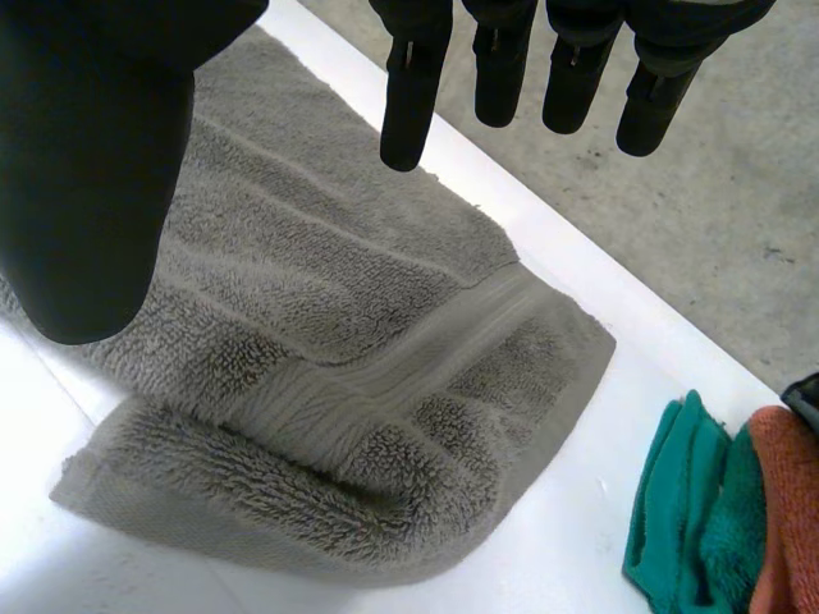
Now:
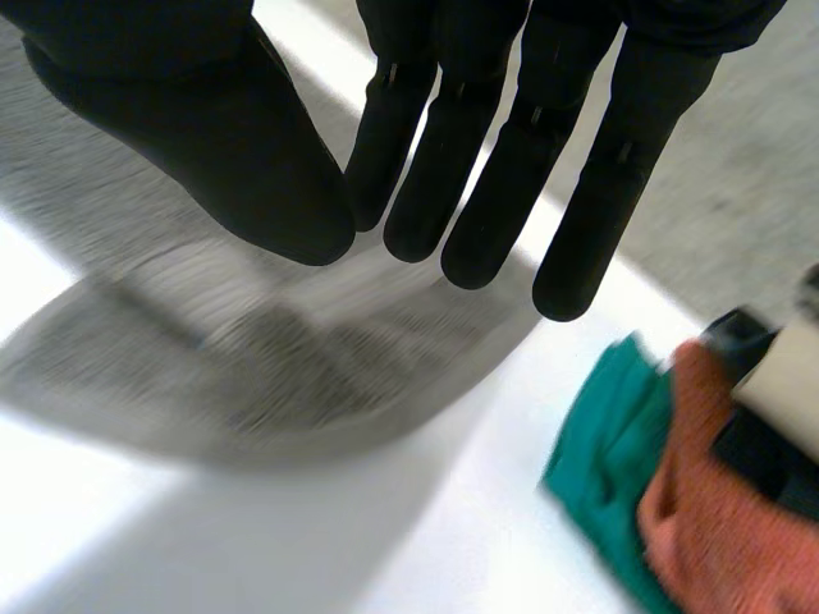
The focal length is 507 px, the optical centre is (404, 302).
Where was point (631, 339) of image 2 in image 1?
[693, 397]
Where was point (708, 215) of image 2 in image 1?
[760, 261]
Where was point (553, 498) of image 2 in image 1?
[639, 588]
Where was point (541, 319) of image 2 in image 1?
[604, 375]
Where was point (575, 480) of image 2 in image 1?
[663, 569]
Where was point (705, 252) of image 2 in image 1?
[756, 299]
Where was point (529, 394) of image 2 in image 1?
[599, 463]
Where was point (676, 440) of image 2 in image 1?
[780, 531]
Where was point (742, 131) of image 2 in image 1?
[799, 176]
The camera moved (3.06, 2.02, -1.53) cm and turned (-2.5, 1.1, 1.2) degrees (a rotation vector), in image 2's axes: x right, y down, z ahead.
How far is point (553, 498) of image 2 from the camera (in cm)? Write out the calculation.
Match in image 1: (639, 588)
Lens distortion: small
Corrected for the turn = (639, 588) rotated by (2.5, -1.1, -1.2) degrees = (628, 553)
Shift in x = 628 - 553 = 75 px
Pixels from centre = 628 - 404 = 224 px
Depth = (focal length × move right - pixels from centre × move ahead) / shift = (507 × 3.06 - 224 × (-1.53)) / 75 = (1551.42 - (-342.72)) / 75 = 1894.14 / 75 = 25.3 cm
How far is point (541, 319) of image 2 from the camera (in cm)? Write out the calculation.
Match in image 1: (604, 375)
Lens distortion: small
Corrected for the turn = (604, 375) rotated by (2.5, -1.1, -1.2) degrees = (593, 348)
Shift in x = 593 - 541 = 52 px
Pixels from centre = 593 - 404 = 189 px
Depth = (focal length × move right - pixels from centre × move ahead) / shift = (507 × 3.06 - 189 × (-1.53)) / 52 = (1551.42 - (-289.17)) / 52 = 1840.59 / 52 = 35.4 cm
